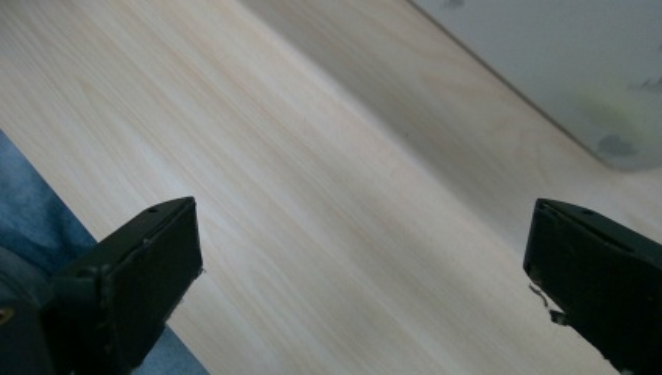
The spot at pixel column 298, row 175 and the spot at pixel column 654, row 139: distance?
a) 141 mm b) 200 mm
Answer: b
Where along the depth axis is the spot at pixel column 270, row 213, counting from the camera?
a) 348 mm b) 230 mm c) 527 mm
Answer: b
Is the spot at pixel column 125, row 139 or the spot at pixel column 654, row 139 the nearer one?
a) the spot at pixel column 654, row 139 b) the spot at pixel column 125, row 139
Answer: a
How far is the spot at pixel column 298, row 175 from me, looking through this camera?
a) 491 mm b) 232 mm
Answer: b
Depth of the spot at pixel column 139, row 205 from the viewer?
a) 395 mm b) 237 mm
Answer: b
